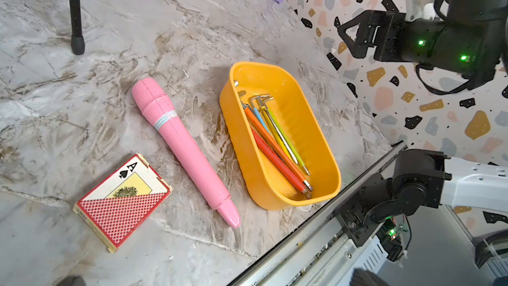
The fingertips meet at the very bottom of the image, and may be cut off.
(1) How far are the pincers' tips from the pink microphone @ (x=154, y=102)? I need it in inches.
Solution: 11.9
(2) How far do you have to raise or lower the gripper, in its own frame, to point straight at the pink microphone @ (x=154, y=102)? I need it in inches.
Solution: down 2.1
